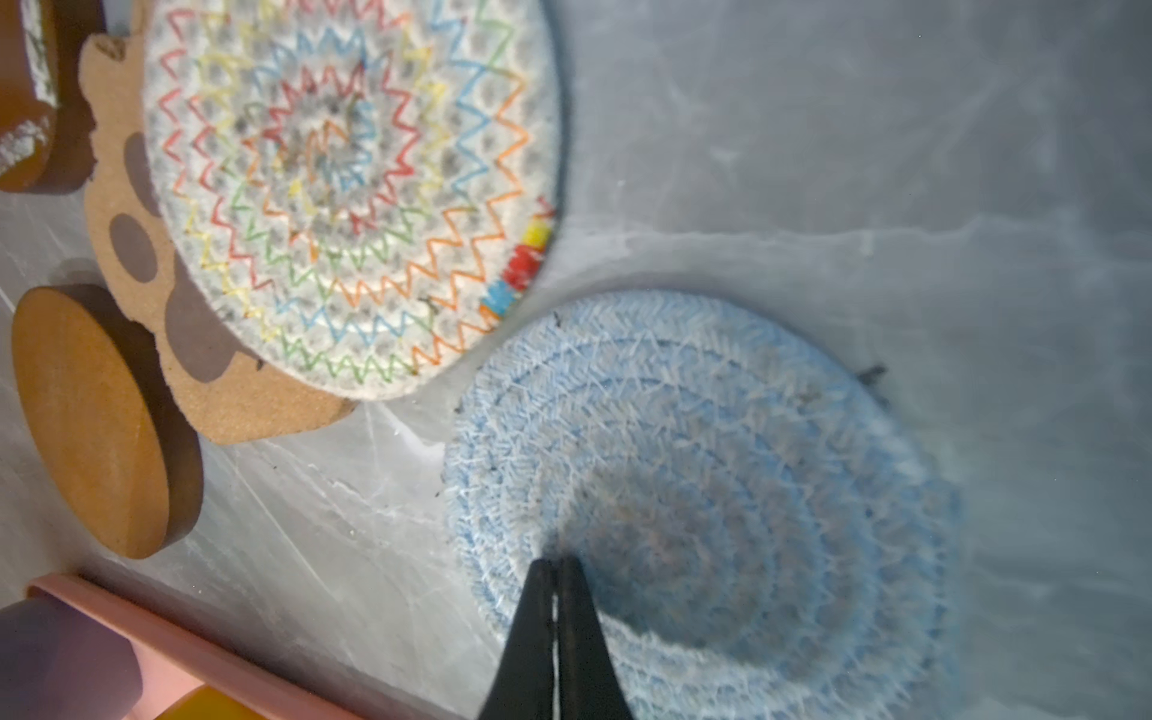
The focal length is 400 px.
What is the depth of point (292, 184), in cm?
9.3
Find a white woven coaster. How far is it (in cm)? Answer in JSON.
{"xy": [349, 187], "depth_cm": 9.0}
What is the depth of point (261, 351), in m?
0.10
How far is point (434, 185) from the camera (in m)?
0.09
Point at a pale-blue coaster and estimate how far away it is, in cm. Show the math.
Location: (718, 487)
Edges: (452, 504), (959, 504)
Size in pixels = 959 - 452 = 507 px
Actual size ≈ 10.4 cm
Depth = focal length * actual size / size in pixels = 400 * 10.4 / 507 = 8.2 cm
